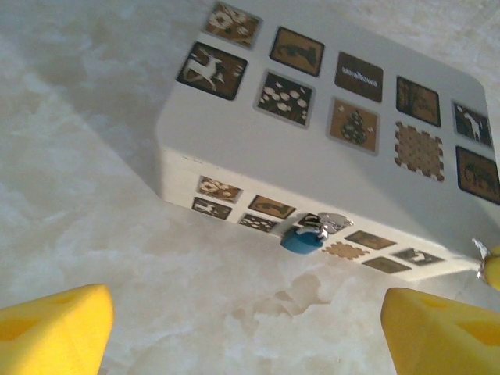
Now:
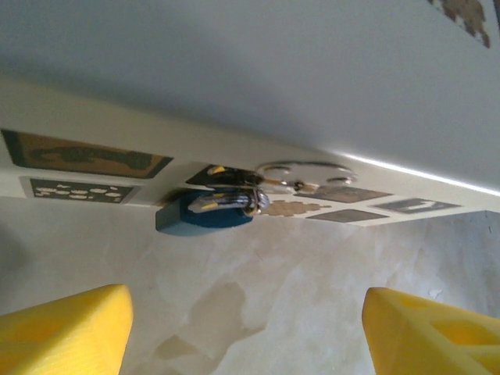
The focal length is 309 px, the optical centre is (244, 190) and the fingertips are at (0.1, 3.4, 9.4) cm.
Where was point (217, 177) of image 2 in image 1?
[309, 219]
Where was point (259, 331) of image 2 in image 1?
[327, 304]
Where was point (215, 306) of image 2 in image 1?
[304, 283]
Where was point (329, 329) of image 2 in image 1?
[372, 318]
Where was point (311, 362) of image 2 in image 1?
[358, 332]
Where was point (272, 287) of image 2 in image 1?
[336, 283]
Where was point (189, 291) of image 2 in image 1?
[292, 272]
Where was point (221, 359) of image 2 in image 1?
[305, 310]
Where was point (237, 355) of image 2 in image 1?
[313, 311]
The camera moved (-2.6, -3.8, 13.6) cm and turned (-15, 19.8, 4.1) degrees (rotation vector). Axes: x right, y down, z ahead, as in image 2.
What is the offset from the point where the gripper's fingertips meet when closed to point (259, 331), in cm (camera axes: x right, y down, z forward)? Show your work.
In image 1: (327, 304)
Lens distortion: small
With the camera's turn undone = (327, 304) rotated by (15, -19.8, -4.1) degrees = (221, 214)
Parallax in y = 214 - 331 = -117 px
Pixels from centre = 214 - 190 = 24 px
Depth = (focal length · move down - pixels from centre · move ahead) / parallax = (309 · (-3.8) - 24 · 13.6) / (-117) = (-1174.2 - 326.4) / (-117) = -1500.6 / (-117) = 12.8 cm
Right of the camera = (x - centre x) · depth / focal length = (259 - 244) · 12.8 / 309 = 0.6 cm
Down from the camera = (y - centre y) · depth / focal length = (331 - 190) · 12.8 / 309 = 5.8 cm
From the fingertips = (right, down, depth) - fingertips = (0.6, 5.8, 12.8) - (0.1, 3.4, 9.4) = (0.5, 2.4, 3.4) cm
Between the fingers? no
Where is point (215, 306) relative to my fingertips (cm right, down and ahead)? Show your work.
In image 1: (304, 283)
Lens distortion: small
With the camera's turn undone = (304, 283) rotated by (15, -19.8, -4.1) degrees = (199, 198)
Parallax in y = 198 - 306 = -108 px
Pixels from centre = 198 - 190 = 8 px
Depth = (focal length · move down - pixels from centre · move ahead) / parallax = (309 · (-3.8) - 8 · 13.6) / (-108) = (-1174.2 - 108.8) / (-108) = -1283 / (-108) = 11.9 cm
Right of the camera = (x - centre x) · depth / focal length = (215 - 244) · 11.9 / 309 = -1.1 cm
Down from the camera = (y - centre y) · depth / focal length = (306 - 190) · 11.9 / 309 = 4.5 cm
From the fingertips = (right, down, depth) - fingertips = (-1.1, 4.5, 11.9) - (0.1, 3.4, 9.4) = (-1.2, 1.1, 2.5) cm
Between the fingers? no
